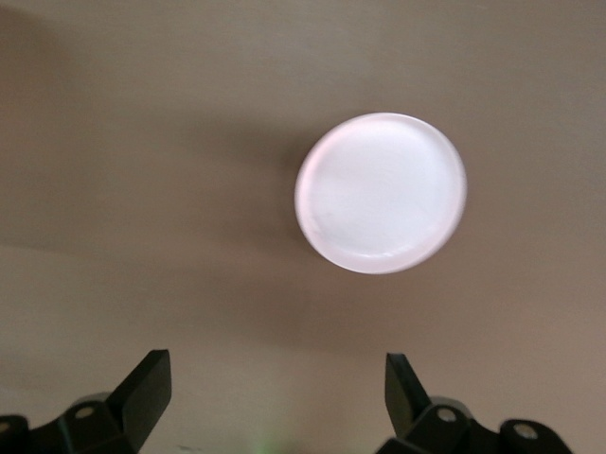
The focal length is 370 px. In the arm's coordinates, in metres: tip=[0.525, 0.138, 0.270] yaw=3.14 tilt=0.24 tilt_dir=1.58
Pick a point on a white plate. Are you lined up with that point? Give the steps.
White plate: pixel (380, 193)
Where the gripper would land: (292, 196)
Offset right in the image: about 0.102 m
Offset up in the image: about 0.002 m
Image right, in the arm's axes = (cos(yaw), sin(yaw)) = (cos(3.14), sin(3.14)) = (-1.000, 0.002)
Image up, in the arm's axes = (-sin(yaw), cos(yaw)) = (-0.002, -1.000)
Move = offset right * image right + offset up * image up = 0.102 * (-1.000, 0.002) + 0.002 * (-0.002, -1.000) = (-0.102, -0.002) m
Target = tip + move = (0.525, 0.138) + (-0.102, -0.002) = (0.423, 0.136) m
Distance to move = sqrt((-0.102)^2 + (-0.002)^2) = 0.102 m
Lined up (within 0.02 m)? 0.102 >= 0.02, so no
